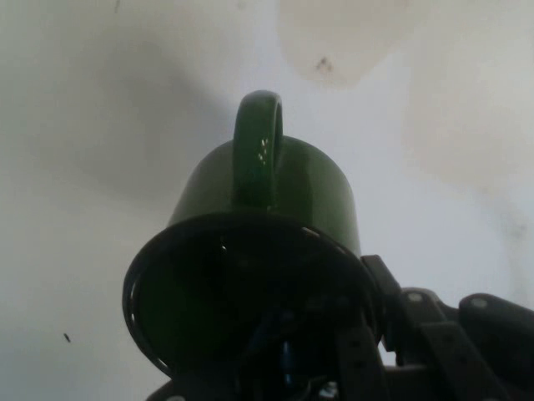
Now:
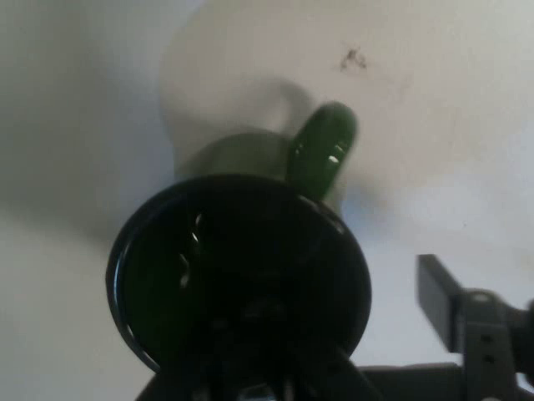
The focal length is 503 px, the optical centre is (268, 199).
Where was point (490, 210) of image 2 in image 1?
[402, 166]
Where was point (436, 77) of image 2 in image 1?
[373, 73]
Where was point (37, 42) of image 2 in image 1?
[141, 21]
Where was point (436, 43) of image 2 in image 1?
[374, 52]
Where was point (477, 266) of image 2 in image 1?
[393, 205]
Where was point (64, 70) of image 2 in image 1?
[153, 40]
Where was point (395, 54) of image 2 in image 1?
[350, 56]
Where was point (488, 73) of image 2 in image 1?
[404, 74]
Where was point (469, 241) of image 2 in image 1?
[388, 186]
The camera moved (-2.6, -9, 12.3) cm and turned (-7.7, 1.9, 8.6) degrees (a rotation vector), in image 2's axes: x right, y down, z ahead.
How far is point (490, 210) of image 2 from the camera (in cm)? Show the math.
Match in image 1: (402, 166)
Lens distortion: small
Without the rotation = (402, 166) rotated by (7.7, -1.9, -8.6) degrees = (375, 79)
Parallax in y = 79 - 210 = -131 px
Pixels from centre = 79 - 199 = -120 px
Depth = (focal length × move down - pixels from centre × move ahead) / parallax = (503 × (-9) - (-120) × 12.3) / (-131) = (-4527 - (-1476)) / (-131) = -3051 / (-131) = 23.3 cm
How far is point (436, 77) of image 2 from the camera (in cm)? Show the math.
Match in image 1: (373, 73)
Lens distortion: small
Without the rotation = (373, 73) rotated by (7.7, -1.9, -8.6) degrees = (334, -15)
Parallax in x = 334 - 436 = -102 px
Pixels from centre = 334 - 268 = 66 px
Depth = (focal length × move right - pixels from centre × move ahead) / parallax = (503 × (-2.6) - 66 × 12.3) / (-102) = (-1307.8 - 811.8) / (-102) = -2119.6 / (-102) = 20.8 cm
